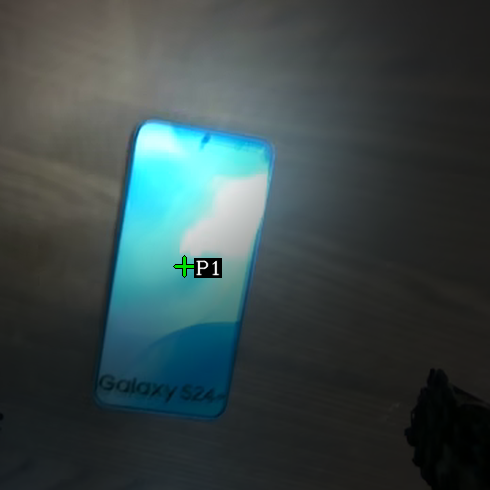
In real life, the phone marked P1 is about 16.1 cm long.
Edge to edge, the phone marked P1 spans 7.7 cm.
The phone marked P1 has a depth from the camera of 24.5 cm.
